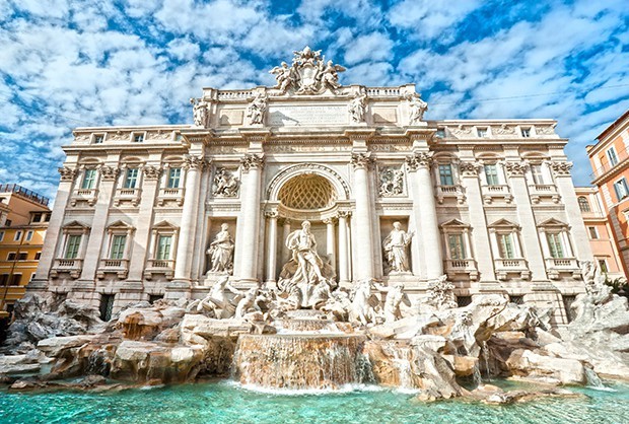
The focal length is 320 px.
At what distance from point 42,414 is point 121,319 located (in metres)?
6.12

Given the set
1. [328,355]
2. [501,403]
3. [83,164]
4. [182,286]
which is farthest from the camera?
[83,164]

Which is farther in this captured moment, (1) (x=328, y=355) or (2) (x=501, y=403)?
(1) (x=328, y=355)

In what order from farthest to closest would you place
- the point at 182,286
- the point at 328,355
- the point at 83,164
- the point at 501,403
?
the point at 83,164 → the point at 182,286 → the point at 328,355 → the point at 501,403

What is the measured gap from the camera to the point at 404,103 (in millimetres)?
20375

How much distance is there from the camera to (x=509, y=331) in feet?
43.2

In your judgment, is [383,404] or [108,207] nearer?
[383,404]

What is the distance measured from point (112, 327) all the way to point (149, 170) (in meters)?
9.71

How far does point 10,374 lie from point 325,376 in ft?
31.9

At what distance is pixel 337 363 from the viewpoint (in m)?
9.35

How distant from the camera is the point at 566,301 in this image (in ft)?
56.2

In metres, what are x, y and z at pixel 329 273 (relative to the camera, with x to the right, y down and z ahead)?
(0.81, 3.37, 17.56)

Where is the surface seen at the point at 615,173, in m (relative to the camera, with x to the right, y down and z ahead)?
(20.86, -2.64, 22.17)

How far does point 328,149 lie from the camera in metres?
19.5

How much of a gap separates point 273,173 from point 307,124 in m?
3.89

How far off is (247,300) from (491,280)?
1303 cm

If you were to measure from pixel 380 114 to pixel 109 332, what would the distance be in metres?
18.6

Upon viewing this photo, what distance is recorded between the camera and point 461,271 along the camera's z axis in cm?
1747

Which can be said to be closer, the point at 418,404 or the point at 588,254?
the point at 418,404

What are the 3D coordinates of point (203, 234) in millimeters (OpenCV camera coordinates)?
(-6308, 1296, 18156)

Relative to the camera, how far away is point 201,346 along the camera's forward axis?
9875 mm

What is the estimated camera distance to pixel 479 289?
56.2 feet

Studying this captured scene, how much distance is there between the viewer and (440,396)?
7.80m
